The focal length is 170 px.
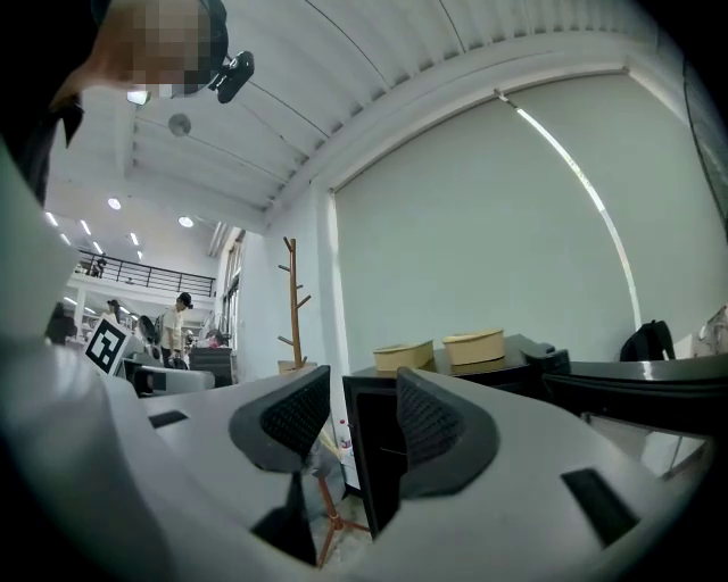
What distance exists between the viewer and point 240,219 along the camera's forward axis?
1.830 m

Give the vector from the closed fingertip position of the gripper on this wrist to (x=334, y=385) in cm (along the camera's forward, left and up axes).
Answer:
(90.2, 19.6, -59.0)

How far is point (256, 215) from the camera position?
2.001 m

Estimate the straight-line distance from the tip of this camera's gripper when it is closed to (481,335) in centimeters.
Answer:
23.9

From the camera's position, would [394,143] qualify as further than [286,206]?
No

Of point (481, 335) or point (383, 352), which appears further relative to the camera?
point (383, 352)

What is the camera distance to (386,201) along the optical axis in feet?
3.907

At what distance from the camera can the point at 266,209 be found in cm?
206.0

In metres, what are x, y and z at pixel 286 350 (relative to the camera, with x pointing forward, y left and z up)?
(1.352, 0.691, -0.556)

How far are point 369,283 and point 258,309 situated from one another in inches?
59.67

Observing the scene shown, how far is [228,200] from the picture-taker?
170.1cm

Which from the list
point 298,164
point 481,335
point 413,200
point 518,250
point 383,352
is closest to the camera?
point 481,335

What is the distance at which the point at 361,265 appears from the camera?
124.5 cm

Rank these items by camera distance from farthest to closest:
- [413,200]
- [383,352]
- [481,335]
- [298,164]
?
[298,164] → [413,200] → [383,352] → [481,335]

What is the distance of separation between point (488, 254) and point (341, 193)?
4.468ft

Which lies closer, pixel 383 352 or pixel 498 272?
pixel 383 352

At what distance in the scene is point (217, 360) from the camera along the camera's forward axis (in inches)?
57.52

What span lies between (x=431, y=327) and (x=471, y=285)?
0.303m

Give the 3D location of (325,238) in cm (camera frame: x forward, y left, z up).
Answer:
(136.7, 33.4, 39.5)

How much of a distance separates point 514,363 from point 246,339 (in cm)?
274.6

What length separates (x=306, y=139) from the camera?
51.25 inches

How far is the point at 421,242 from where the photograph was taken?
0.985 metres

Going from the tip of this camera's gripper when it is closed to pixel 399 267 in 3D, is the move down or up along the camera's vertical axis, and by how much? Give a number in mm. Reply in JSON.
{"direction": "up", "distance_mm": 167}

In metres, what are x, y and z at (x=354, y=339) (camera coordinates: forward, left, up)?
(1.183, 0.086, -0.376)

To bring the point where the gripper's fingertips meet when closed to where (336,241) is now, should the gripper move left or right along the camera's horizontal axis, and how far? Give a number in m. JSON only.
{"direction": "left", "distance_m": 0.253}

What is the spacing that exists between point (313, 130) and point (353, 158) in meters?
0.485

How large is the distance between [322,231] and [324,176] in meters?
0.631
